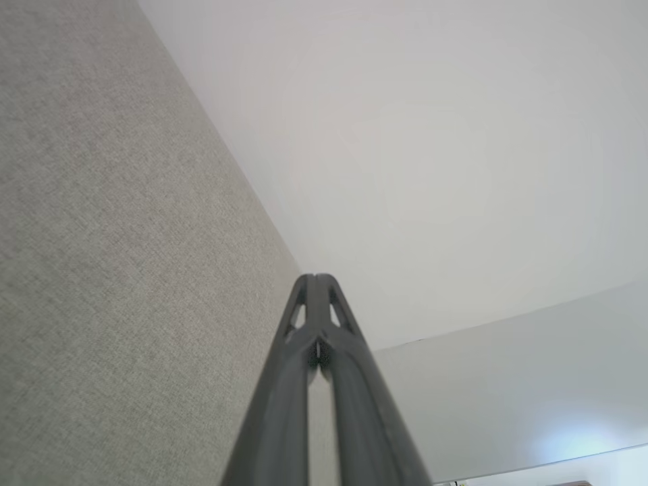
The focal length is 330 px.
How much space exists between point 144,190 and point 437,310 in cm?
72.9

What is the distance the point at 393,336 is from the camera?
34.21 inches

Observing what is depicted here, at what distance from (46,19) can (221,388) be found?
283mm

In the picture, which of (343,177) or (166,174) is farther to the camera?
(343,177)

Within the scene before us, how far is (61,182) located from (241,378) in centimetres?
18.7

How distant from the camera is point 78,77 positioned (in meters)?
0.215

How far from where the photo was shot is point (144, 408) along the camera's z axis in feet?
0.603

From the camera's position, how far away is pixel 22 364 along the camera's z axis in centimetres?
13.8

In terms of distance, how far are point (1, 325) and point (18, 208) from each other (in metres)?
0.056

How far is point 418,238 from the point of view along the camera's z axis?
0.699 meters

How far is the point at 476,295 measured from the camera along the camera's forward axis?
30.62 inches

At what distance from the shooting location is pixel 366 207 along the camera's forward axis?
66.5cm

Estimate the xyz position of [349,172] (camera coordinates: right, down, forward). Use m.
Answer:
(0.048, -0.134, 0.624)

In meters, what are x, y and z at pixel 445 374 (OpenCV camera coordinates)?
(0.339, 0.365, 0.938)

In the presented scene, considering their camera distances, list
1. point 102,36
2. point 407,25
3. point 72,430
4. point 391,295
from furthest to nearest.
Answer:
point 391,295
point 407,25
point 102,36
point 72,430

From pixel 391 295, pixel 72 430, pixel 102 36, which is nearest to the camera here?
pixel 72 430

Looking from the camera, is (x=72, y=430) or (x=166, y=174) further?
(x=166, y=174)

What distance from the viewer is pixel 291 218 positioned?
0.685 m

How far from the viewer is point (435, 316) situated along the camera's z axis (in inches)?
32.34

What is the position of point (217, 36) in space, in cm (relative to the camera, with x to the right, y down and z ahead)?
(-16.5, -32.1, 49.7)

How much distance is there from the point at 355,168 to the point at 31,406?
557 millimetres

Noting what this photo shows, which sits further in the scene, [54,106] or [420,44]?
[420,44]

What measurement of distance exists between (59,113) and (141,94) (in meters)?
0.096
